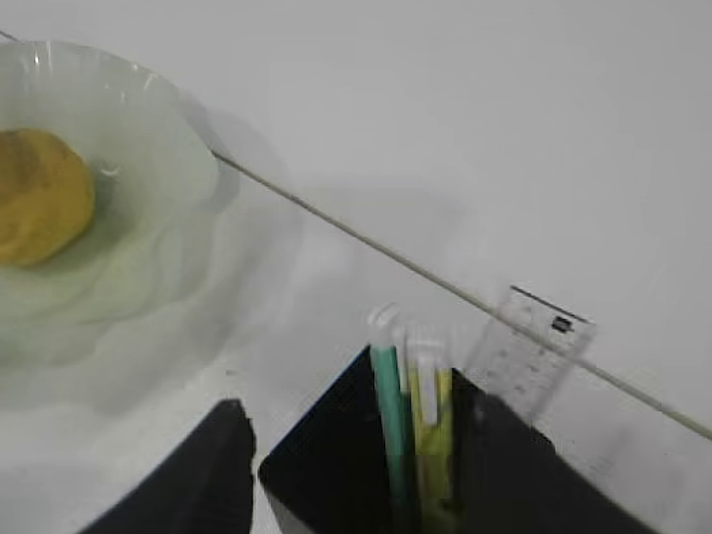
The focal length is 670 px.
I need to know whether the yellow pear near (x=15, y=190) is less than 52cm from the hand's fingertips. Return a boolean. true
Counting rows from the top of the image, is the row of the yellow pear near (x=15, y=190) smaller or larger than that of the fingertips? smaller
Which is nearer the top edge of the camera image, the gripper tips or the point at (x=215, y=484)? the gripper tips
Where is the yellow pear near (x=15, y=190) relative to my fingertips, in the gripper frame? 16.0cm left, 2.4cm down, 22.0cm forward
